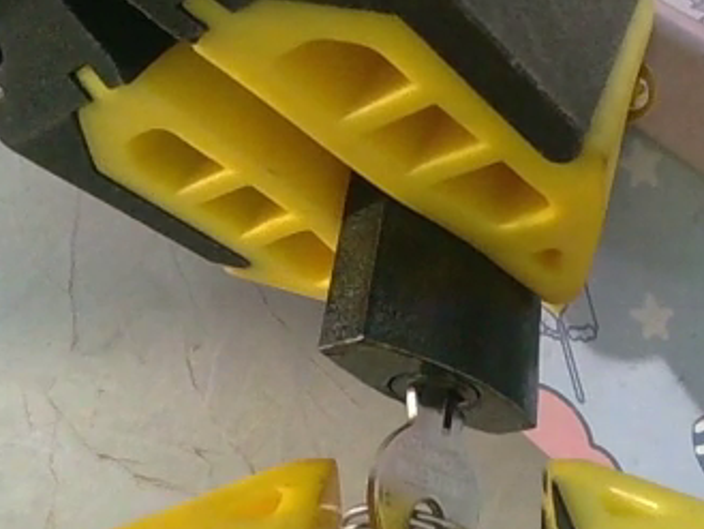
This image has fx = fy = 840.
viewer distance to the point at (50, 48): 8.4 centimetres.
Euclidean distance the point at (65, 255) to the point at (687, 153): 15.0 centimetres.
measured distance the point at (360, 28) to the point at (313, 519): 4.4 centimetres.
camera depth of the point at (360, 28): 7.0 centimetres.
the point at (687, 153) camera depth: 11.0 centimetres.
